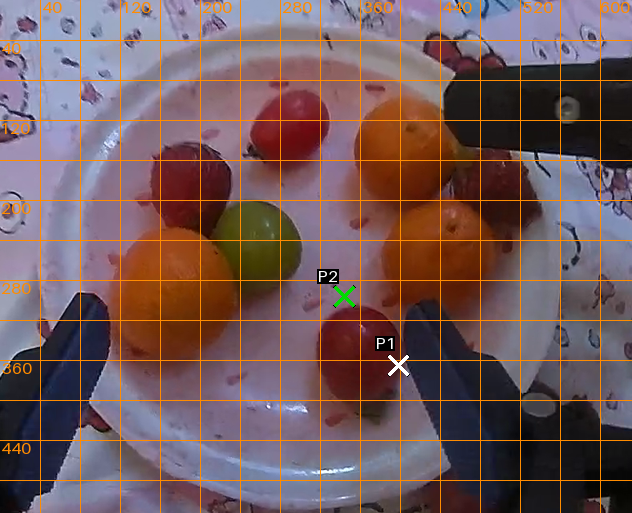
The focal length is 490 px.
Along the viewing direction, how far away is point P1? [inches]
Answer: 6.6
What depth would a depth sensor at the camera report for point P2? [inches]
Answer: 7.6
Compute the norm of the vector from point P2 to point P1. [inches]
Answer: 1.5
